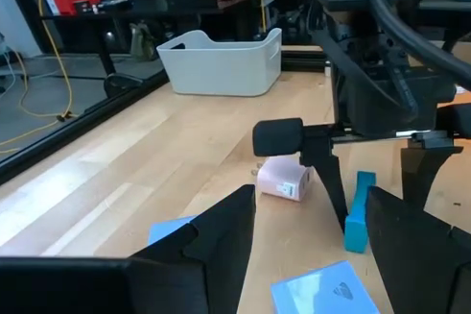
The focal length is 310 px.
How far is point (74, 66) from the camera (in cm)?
365.6
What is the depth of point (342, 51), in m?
0.193
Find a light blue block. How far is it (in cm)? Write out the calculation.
Position in the image: (325, 291)
Endpoints: (270, 287), (364, 287)
Size in the image = 364 - 270 = 94 px
Real size ≈ 5.7 cm
Distance = focal length * real size / size in the image = 310 * 5.7 / 94 = 18.8 cm
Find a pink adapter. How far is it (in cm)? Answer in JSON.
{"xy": [284, 178], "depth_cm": 29.1}
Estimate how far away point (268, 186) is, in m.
0.298
